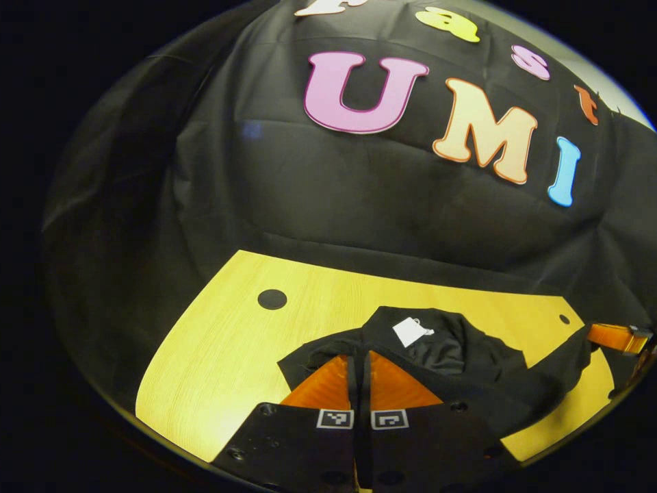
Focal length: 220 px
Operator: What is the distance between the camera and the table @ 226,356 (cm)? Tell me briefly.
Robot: Approximately 23.3 centimeters.
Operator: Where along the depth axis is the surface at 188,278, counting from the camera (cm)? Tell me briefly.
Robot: Estimated at 64.5 centimeters.
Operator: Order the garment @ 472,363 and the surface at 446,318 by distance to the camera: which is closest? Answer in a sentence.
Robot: Pretty sure it's the garment @ 472,363.
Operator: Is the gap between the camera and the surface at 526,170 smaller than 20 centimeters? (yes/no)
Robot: No.
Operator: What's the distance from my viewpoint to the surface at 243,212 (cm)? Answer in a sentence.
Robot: The camera is 63.2 centimeters from the surface at 243,212.
